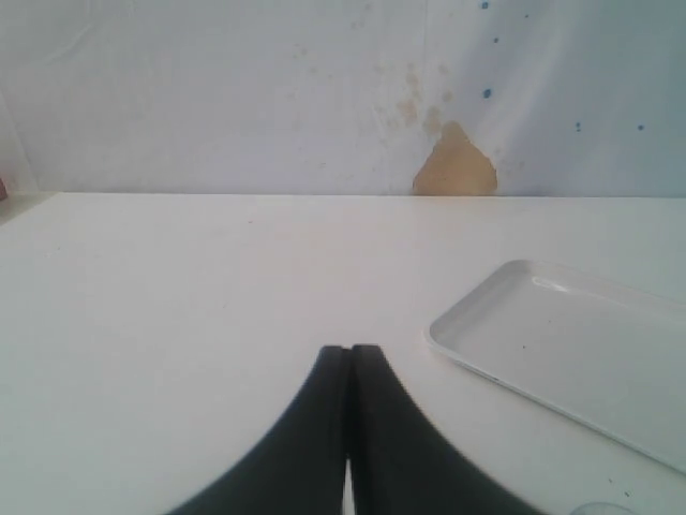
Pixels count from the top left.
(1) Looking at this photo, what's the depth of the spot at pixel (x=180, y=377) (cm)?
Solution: 41.7cm
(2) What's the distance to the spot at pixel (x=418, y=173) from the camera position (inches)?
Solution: 27.8in
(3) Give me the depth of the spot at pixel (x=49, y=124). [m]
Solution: 0.768m
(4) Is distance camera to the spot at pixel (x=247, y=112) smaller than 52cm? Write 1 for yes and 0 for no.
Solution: 0
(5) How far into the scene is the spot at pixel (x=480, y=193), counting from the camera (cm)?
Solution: 70.6cm
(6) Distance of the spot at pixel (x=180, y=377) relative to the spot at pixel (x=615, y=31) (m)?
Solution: 0.567m
